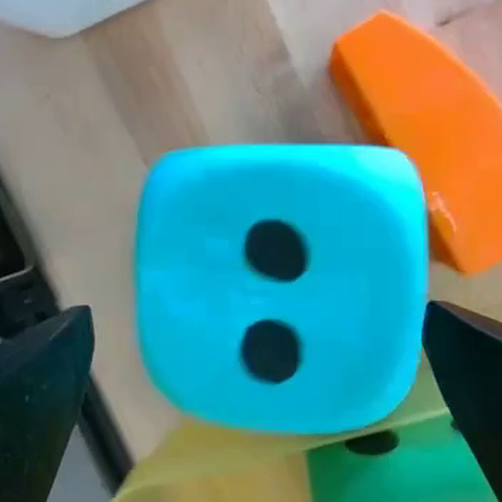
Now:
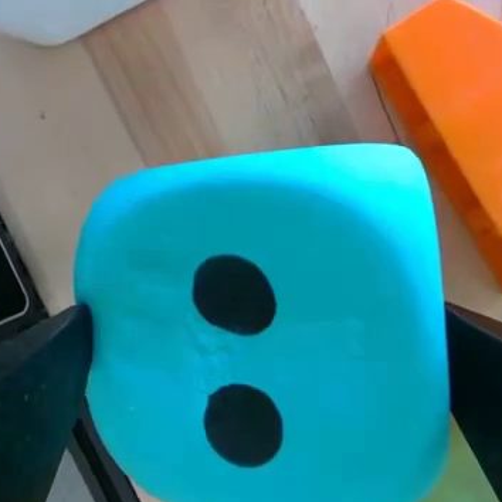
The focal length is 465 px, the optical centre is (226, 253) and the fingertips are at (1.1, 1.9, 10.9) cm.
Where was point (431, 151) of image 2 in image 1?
[377, 138]
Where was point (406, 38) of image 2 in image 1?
[353, 47]
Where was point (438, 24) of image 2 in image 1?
[379, 36]
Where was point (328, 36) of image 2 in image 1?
[293, 40]
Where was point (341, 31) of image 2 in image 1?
[303, 36]
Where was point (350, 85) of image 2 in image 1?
[311, 82]
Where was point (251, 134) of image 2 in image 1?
[227, 120]
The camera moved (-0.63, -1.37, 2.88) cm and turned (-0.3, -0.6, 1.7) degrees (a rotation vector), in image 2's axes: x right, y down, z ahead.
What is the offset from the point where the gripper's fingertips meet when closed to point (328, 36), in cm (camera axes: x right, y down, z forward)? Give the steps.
Same point in image 1: (293, 40)
Lens distortion: small
With the camera's turn undone = (293, 40) rotated by (0.3, 0.6, -1.7) degrees = (292, 35)
Parallax in x = 292 - 328 = -36 px
Pixels from centre = 292 - 226 = 66 px
Depth = (focal length · move right - pixels from centre · move ahead) / parallax = (465 · (-0.63) - 66 · 2.88) / (-36) = (-292.95 - 190.08) / (-36) = -483.03 / (-36) = 13.4 cm
Right of the camera = (x - centre x) · depth / focal length = (328 - 226) · 13.4 / 465 = 2.9 cm
Down from the camera = (y - centre y) · depth / focal length = (36 - 253) · 13.4 / 465 = -6.3 cm
From the fingertips = (right, down, depth) - fingertips = (2.9, -6.3, 13.4) - (1.1, 1.9, 10.9) = (1.8, -8.2, 2.5) cm
If I closed now, would that point be between the fingertips? no
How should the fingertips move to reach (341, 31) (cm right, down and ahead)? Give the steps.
Same point in image 1: (303, 36)
Lens distortion: small
With the camera's turn undone = (303, 36) rotated by (0.3, 0.6, -1.7) degrees = (302, 30)
Parallax in x = 302 - 341 = -39 px
Pixels from centre = 302 - 226 = 76 px
Depth = (focal length · move right - pixels from centre · move ahead) / parallax = (465 · (-0.63) - 76 · 2.88) / (-39) = (-292.95 - 218.88) / (-39) = -511.83 / (-39) = 13.1 cm
Right of the camera = (x - centre x) · depth / focal length = (341 - 226) · 13.1 / 465 = 3.2 cm
Down from the camera = (y - centre y) · depth / focal length = (31 - 253) · 13.1 / 465 = -6.3 cm
From the fingertips = (right, down, depth) - fingertips = (3.2, -6.3, 13.1) - (1.1, 1.9, 10.9) = (2.1, -8.2, 2.2) cm
If I closed now, would that point be between the fingertips? no
